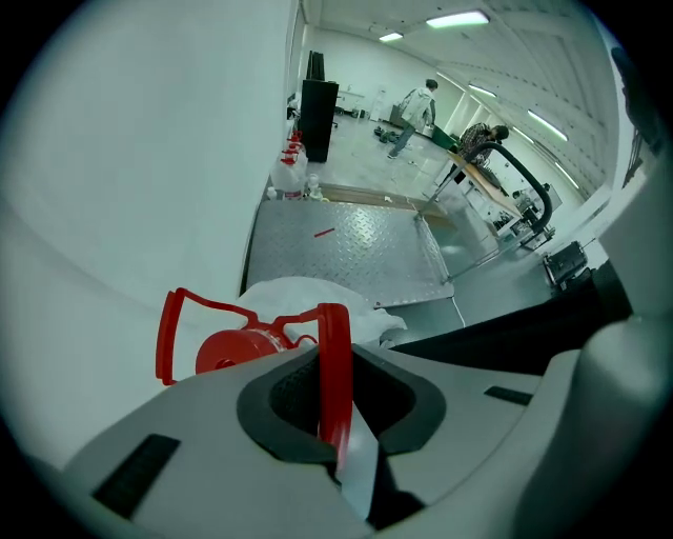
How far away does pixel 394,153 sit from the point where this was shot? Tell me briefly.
The depth at pixel 394,153 is 111.0 inches.

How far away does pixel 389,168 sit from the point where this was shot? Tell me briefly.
The depth at pixel 389,168 is 93.0 inches.

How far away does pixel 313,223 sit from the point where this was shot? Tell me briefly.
The depth at pixel 313,223 is 32.3 inches.

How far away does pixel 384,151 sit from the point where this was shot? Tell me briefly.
The depth at pixel 384,151 is 109.2 inches.

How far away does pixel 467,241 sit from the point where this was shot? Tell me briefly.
The depth at pixel 467,241 is 25.9 inches.

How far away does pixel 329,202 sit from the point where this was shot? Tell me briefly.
The depth at pixel 329,202 is 36.3 inches.

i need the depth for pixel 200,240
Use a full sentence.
Seen from the camera, pixel 200,240 lies at a depth of 13.9 inches.

